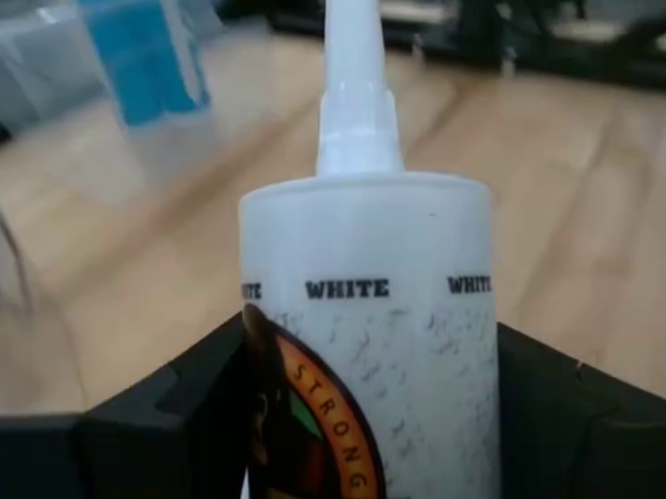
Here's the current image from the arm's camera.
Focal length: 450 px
The white nozzle at (353, 69) — depth? Measure in cm. Just the number.

8.4

Find the depth of the spot at pixel (380, 144). Measure in cm. Just the number.

8.1

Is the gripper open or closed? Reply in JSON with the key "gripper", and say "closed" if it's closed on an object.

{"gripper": "closed"}

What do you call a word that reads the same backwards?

A palindrome

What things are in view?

White tube with nozzle, black gripper jaws, wooden surface, blurry blue object

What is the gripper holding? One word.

Tube

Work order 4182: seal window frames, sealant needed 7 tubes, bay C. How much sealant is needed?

The work order calls for 7 tubes of sealant.

Let me know the depth of the spot at pixel (534, 316). Measure in cm. Just the number.

27.1

